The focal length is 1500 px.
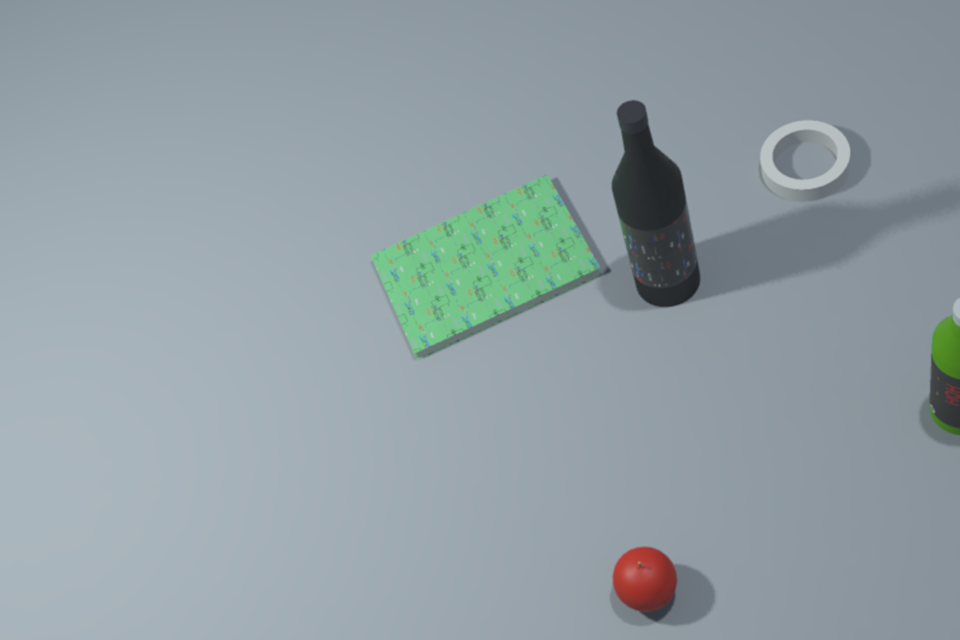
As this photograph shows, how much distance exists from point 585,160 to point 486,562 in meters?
0.548

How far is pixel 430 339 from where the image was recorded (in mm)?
1759

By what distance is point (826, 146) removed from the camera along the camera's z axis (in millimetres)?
1800

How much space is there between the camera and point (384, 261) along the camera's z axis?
1839mm

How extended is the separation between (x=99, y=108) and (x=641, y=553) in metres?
1.081

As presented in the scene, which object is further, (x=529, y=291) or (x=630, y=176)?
(x=529, y=291)

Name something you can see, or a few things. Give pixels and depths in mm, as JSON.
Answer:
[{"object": "bottle", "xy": [653, 214], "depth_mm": 1582}]

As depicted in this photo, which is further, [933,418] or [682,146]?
[682,146]

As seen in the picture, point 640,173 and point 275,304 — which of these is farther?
point 275,304

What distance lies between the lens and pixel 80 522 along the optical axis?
1.748 m

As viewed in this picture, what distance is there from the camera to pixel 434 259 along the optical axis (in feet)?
5.980

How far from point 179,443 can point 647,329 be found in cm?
56.9

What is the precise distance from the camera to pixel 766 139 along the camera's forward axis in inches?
70.74

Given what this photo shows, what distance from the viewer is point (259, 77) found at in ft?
6.850

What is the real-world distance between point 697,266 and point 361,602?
1.750ft

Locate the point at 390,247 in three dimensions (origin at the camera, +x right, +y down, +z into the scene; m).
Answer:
(-0.111, -0.090, 1.849)

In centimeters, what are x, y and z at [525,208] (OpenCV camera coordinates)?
(5.6, -13.7, 183.4)

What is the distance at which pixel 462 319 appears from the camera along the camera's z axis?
1764mm
